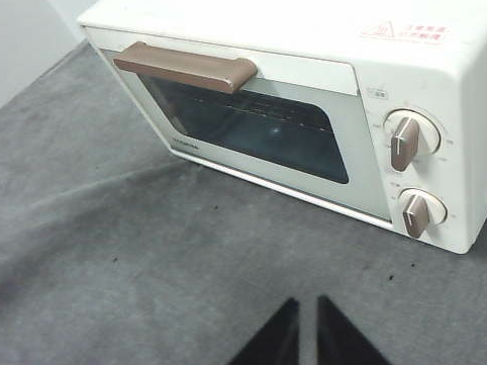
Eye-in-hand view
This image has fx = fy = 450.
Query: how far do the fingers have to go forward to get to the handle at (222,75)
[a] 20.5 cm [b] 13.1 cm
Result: a
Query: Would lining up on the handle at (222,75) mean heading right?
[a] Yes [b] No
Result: b
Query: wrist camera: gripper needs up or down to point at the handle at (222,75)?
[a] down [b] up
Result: b
